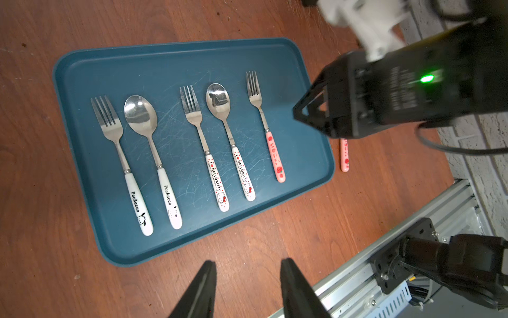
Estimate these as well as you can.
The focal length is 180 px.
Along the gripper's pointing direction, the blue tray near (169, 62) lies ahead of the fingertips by 10 inches.
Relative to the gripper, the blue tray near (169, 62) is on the left.
